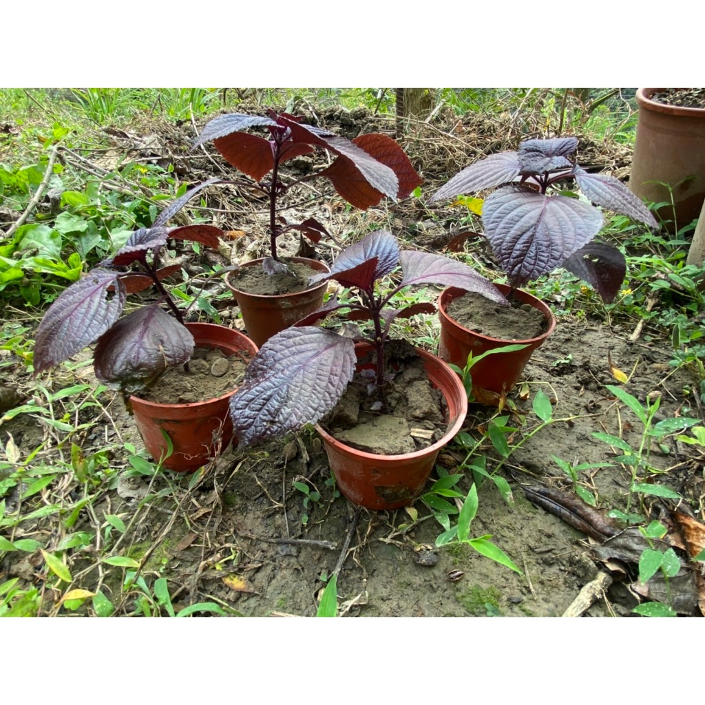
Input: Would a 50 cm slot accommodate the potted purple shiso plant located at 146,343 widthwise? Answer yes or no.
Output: Yes
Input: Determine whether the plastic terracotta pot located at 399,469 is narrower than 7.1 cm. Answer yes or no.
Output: No
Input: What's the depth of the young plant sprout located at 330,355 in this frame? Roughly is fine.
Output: Around 48 cm
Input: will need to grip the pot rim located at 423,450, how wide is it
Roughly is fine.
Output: Around 11 cm
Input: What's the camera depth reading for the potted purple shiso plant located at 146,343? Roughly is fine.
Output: Around 49 cm
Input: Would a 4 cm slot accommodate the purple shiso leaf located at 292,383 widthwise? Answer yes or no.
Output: No
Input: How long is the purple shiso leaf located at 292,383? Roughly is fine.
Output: Around 11 cm
